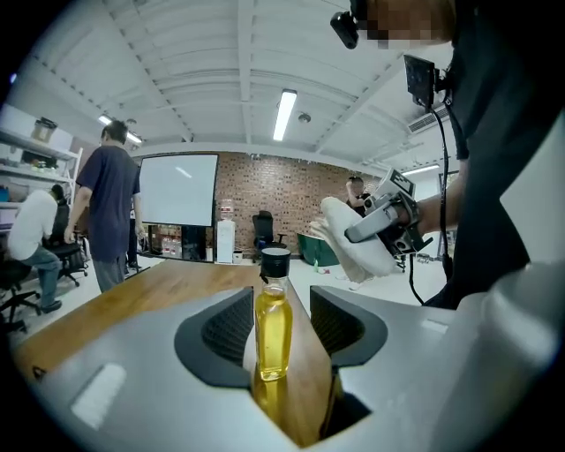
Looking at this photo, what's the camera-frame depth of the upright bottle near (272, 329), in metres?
about 0.13 metres

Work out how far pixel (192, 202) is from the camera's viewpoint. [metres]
about 1.40 metres

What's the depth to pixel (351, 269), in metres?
about 0.21 metres

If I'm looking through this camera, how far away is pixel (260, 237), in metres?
about 2.61 metres

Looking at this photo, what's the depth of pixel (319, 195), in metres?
about 3.27 metres

